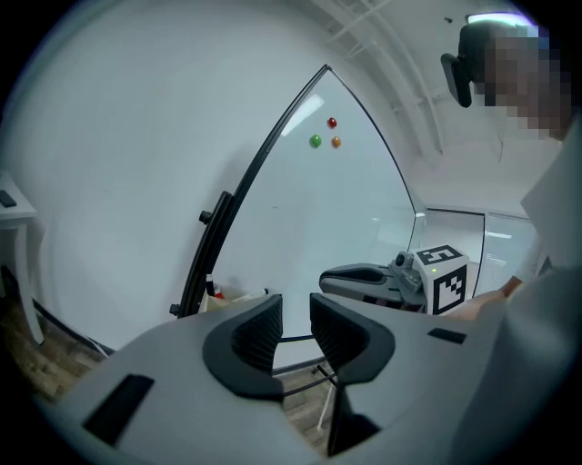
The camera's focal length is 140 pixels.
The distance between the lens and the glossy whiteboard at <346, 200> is 0.400 meters.
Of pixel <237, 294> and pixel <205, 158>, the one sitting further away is pixel <237, 294>.
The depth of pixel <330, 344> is 0.081 meters.
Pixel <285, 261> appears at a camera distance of 0.318 meters.
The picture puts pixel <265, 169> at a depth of 0.262 meters.
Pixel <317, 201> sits 0.341 meters from the camera.
